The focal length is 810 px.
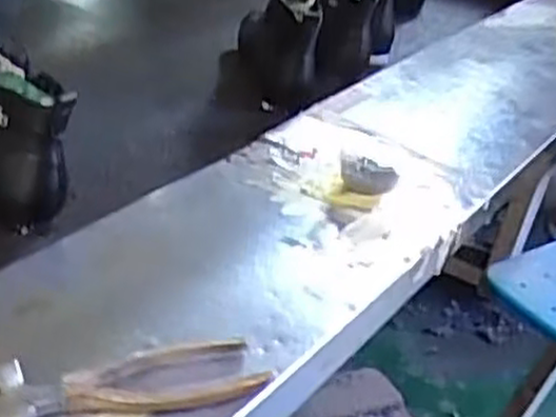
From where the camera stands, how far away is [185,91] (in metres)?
1.026

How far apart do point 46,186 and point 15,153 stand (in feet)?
0.145

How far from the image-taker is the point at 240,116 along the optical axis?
0.992m

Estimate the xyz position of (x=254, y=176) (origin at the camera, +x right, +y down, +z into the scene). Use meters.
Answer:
(-0.023, -0.030, 0.779)

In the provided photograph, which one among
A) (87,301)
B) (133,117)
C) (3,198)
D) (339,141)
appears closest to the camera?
(87,301)

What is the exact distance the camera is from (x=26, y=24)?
1313mm

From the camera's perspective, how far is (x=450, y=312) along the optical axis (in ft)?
5.867

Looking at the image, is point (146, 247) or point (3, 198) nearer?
point (146, 247)

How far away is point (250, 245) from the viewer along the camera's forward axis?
2.200 ft

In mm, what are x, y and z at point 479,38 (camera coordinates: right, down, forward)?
(290, -244, 1220)

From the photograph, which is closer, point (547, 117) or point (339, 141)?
point (339, 141)

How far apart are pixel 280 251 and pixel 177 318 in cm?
13.5

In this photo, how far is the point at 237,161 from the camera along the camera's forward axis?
0.794m

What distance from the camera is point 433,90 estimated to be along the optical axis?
1061 millimetres

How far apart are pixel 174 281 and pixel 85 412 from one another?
152mm

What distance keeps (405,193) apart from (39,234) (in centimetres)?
33.2

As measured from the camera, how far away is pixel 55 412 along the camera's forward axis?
46.9 cm

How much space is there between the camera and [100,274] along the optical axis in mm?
595

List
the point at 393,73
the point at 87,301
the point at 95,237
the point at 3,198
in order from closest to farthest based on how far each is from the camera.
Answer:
1. the point at 87,301
2. the point at 95,237
3. the point at 3,198
4. the point at 393,73

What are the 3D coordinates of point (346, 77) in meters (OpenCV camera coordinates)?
(0.101, -0.194, 1.243)

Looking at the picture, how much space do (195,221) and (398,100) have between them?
1.409ft

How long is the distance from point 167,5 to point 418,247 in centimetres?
62.2

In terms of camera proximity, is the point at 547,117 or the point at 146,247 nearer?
the point at 146,247
